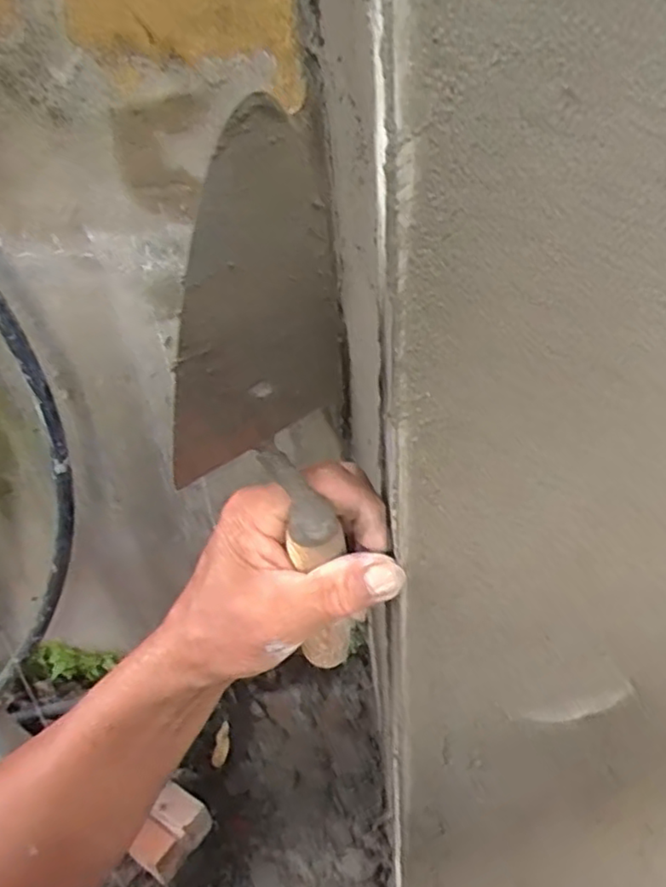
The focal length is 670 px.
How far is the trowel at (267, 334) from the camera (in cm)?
28.3
